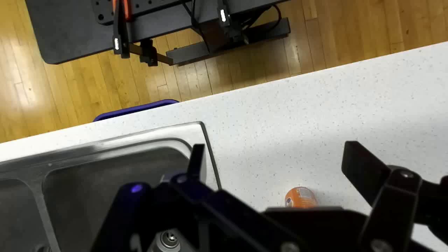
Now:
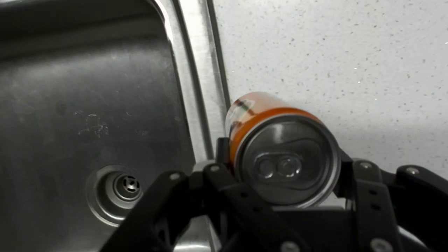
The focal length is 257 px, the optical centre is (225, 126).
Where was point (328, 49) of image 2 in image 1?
[269, 175]
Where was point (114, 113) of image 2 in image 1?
hidden
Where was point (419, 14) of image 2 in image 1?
[318, 156]
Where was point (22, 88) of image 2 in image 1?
[100, 183]
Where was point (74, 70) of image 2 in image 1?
[129, 172]
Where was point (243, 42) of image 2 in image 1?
[222, 171]
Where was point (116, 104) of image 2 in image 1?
hidden
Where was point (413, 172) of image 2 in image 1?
on the gripper
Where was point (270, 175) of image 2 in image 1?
out of view
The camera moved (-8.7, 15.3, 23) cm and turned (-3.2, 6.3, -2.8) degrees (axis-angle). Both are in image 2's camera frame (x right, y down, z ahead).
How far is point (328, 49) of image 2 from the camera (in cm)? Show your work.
In image 1: (269, 175)
Lens distortion: small
With the camera's turn undone = (269, 175) rotated by (3.2, -6.3, 2.8) degrees = (238, 161)
Parallax in y = 161 − 49 = 112 px
Pixels from centre = 161 − 126 = 35 px
Depth = (focal length × move down − pixels from centre × move ahead) / parallax = (257 × 15.3 − 35 × 23) / 112 = (3932.1 − 805) / 112 = 3127.1 / 112 = 27.9 cm
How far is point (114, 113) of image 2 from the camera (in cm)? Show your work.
In image 1: hidden, so can't triangulate
Estimated depth ≈ 40.7 cm
